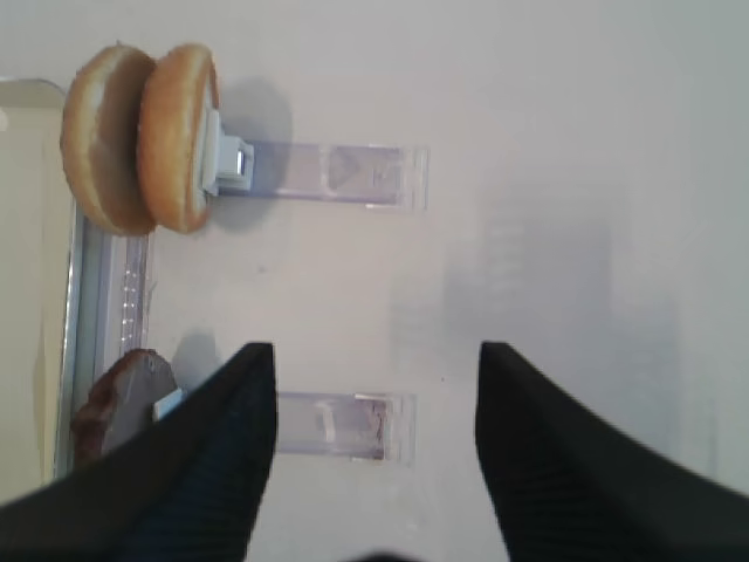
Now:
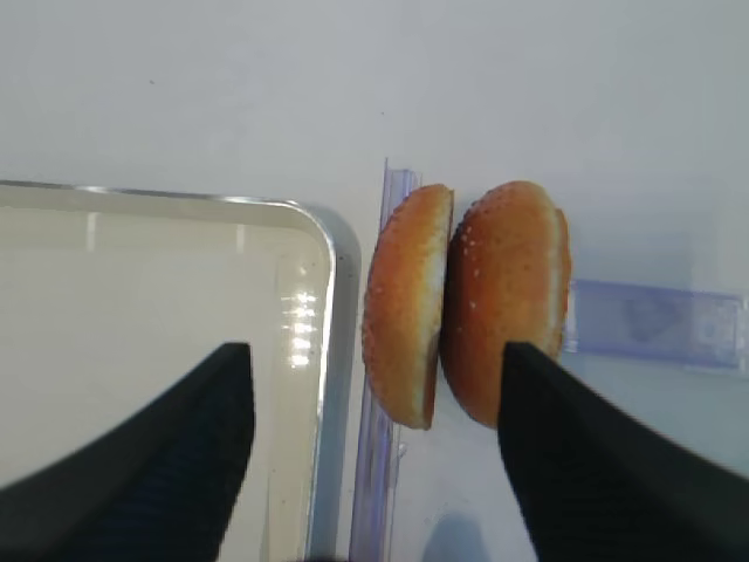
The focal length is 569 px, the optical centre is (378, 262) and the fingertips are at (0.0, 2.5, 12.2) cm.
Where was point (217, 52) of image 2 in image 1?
out of view
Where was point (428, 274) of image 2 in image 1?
[88, 99]
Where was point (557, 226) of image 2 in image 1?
[198, 68]
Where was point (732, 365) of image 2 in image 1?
[395, 203]
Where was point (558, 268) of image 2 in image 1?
[193, 94]
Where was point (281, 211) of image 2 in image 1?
[35, 87]
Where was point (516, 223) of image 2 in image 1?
[169, 66]
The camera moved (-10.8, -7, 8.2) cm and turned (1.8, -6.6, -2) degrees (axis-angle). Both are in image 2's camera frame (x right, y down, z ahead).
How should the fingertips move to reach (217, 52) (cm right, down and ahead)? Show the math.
In image 1: out of view, so can't triangulate
Depth by eye ≈ 30.5 cm
Right of the camera = (x - centre x) * depth / focal length = (217 - 378) * 30.5 / 569 = -8.6 cm
Down from the camera = (y - centre y) * depth / focal length = (52 - 262) * 30.5 / 569 = -11.3 cm
Offset = (right, down, depth) - fingertips = (-8.6, -11.3, 30.5) - (0.0, 2.5, 12.2) = (-8.6, -13.8, 18.3) cm
Between the fingers? no
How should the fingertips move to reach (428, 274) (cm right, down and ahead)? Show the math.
In image 1: (88, 99)
Lens distortion: small
Without the rotation = (88, 99) rotated by (-1.8, 6.6, 2) degrees = (173, 117)
Shift in x = 173 - 428 = -255 px
Pixels from centre = 173 - 378 = -205 px
Depth = (focal length * move right - pixels from centre * move ahead) / shift = (569 * (-10.8) - (-205) * 8.2) / (-255) = (-6145.2 - (-1681)) / (-255) = -4464.2 / (-255) = 17.5 cm
Right of the camera = (x - centre x) * depth / focal length = (428 - 378) * 17.5 / 569 = 1.5 cm
Down from the camera = (y - centre y) * depth / focal length = (274 - 262) * 17.5 / 569 = 0.4 cm
Offset = (right, down, depth) - fingertips = (1.5, 0.4, 17.5) - (0.0, 2.5, 12.2) = (1.5, -2.1, 5.3) cm
Between the fingers? no
